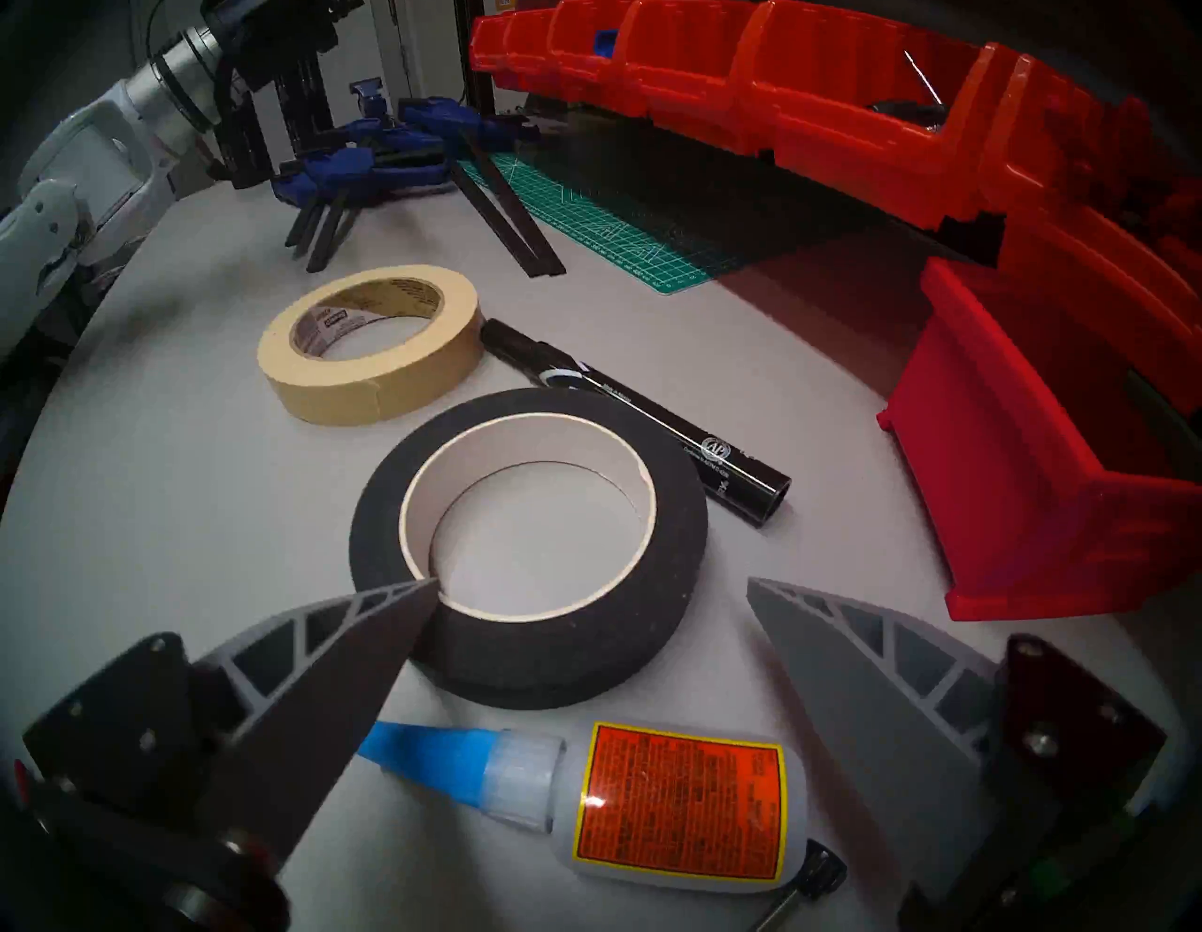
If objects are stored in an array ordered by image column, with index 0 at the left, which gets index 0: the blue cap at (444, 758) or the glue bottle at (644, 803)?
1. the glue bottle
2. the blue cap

2.

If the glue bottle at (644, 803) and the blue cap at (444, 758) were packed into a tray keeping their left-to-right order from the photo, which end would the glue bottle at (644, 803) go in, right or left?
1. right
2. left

1.

